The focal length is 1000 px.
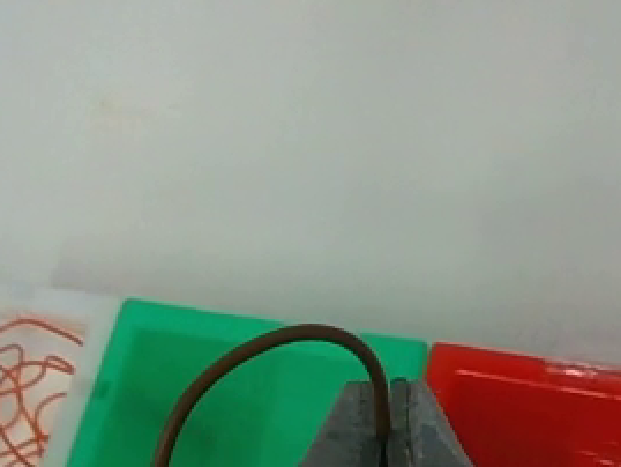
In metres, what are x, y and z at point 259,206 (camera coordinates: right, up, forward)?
(-0.022, 0.012, 0.464)

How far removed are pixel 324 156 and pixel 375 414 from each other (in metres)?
0.342

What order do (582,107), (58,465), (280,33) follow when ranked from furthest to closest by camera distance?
(280,33), (582,107), (58,465)

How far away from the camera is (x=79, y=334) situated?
38.4 centimetres

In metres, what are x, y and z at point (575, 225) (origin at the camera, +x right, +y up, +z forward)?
(0.108, 0.003, 0.397)

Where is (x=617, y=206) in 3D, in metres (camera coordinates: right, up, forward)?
(0.124, 0.011, 0.393)

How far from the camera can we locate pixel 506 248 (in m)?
0.405

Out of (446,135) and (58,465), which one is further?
(446,135)

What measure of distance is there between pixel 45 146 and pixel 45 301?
0.167 m

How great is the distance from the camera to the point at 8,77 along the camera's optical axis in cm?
56.8

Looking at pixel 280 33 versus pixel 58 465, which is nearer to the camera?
pixel 58 465

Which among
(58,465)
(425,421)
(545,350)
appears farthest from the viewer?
(545,350)

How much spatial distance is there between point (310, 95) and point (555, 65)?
11.6 cm

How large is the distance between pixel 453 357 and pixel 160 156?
0.239 meters

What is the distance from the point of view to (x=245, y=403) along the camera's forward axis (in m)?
0.415

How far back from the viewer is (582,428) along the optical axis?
319 millimetres

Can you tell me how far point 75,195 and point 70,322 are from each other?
0.143m

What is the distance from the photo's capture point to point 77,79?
0.547m

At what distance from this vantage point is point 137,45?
54.0cm

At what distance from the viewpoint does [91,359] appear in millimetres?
366

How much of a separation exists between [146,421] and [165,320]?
40mm

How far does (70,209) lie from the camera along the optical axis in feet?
1.669
